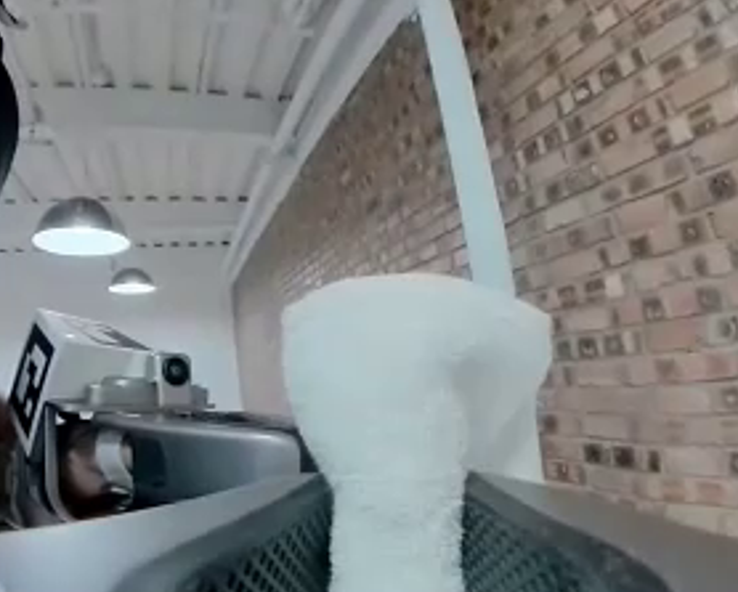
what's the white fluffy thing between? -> it's between the two dark gripper fingers.
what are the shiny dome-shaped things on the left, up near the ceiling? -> hanging lamps
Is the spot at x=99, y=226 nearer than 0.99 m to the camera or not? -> no
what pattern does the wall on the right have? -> a brick pattern
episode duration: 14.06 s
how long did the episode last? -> the episode lasted 14.06 s.
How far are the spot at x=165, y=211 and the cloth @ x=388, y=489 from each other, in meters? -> 4.37 m
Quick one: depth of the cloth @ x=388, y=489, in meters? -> 0.10 m
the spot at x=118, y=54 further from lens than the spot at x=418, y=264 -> yes
